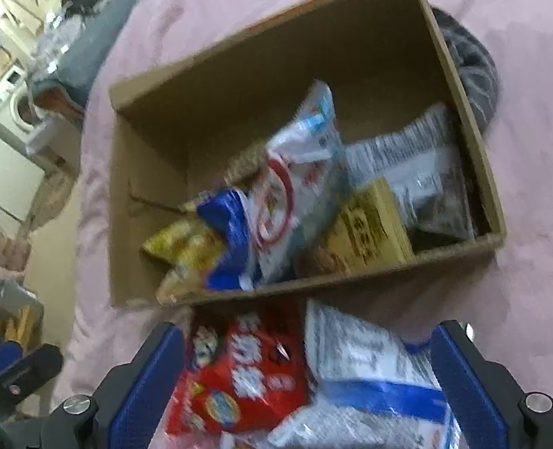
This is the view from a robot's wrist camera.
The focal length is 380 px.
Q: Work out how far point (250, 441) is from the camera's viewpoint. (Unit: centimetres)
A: It's about 23.3 centimetres away.
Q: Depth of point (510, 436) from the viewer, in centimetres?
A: It's 6.1 centimetres away.
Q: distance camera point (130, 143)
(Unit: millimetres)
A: Looks like 336 millimetres.
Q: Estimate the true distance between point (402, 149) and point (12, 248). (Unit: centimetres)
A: My estimate is 242.1 centimetres.
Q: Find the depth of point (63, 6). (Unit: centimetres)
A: I'd say 83.4 centimetres.
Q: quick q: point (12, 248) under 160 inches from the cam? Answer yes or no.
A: yes
